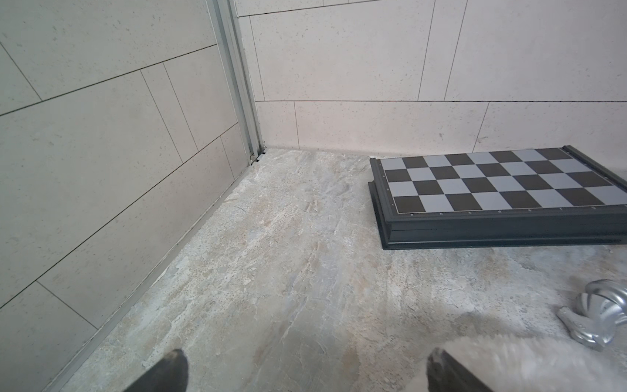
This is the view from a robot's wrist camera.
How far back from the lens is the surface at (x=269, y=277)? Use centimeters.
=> Around 25.7 centimeters.
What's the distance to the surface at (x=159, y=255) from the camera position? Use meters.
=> Around 0.349 meters.
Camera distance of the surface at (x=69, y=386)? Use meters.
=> Around 0.186 meters.
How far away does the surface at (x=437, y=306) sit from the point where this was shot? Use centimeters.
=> Around 21.8 centimeters.
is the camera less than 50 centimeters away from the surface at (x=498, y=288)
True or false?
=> True.
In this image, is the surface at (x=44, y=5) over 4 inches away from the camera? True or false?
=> True.
